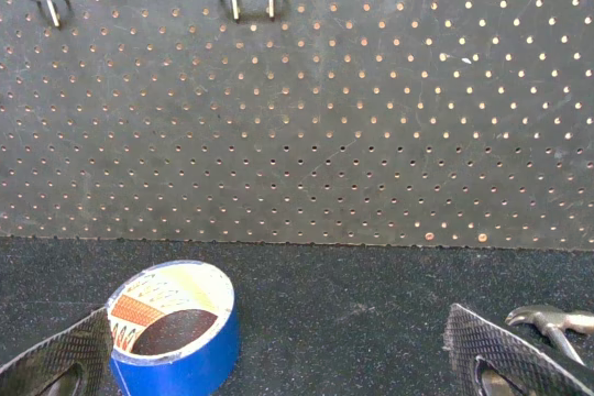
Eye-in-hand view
(1) Which way should a wrist camera swing, right or left, to re-center its view from the tape roll at 172,308 to the hammer at 550,319? Format: JSON
Solution: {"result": "right"}
(2) If a cursor moved straight across the picture from right to left, would it pass the hammer at 550,319 before the tape roll at 172,308? Format: JSON
Solution: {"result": "yes"}
